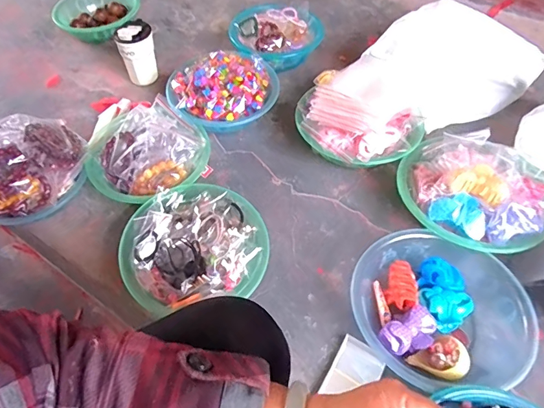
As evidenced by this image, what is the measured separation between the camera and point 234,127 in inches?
33.55

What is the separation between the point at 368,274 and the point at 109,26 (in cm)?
87.4

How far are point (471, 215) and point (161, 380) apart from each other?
572 mm

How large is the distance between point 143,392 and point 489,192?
60.5 cm

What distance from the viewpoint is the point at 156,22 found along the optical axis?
3.733 ft

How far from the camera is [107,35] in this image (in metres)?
1.03

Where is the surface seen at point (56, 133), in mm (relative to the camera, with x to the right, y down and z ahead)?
(-417, -138, 748)

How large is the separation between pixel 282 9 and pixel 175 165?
554mm

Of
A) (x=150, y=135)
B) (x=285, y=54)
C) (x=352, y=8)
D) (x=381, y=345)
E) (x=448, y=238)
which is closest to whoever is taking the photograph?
(x=381, y=345)

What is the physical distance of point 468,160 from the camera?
756 mm

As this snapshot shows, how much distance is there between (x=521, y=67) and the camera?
0.98 m

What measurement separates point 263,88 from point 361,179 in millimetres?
276

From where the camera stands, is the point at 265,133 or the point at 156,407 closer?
the point at 156,407

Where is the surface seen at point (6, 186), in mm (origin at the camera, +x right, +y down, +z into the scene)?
(-475, -32, 685)

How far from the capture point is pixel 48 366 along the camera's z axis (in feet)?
0.92

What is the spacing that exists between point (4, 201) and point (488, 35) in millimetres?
1077

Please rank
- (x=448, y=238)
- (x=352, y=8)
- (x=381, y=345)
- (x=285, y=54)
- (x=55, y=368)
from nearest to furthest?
(x=55, y=368) → (x=381, y=345) → (x=448, y=238) → (x=285, y=54) → (x=352, y=8)

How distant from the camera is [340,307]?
27.51 inches

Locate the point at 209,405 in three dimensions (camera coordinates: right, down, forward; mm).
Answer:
(-45, 141, 294)

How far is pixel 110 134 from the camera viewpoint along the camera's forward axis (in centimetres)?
81.3

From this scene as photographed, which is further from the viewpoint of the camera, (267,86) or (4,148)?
(267,86)

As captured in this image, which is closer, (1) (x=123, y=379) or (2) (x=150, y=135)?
(1) (x=123, y=379)

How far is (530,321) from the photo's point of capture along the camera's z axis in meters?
0.63
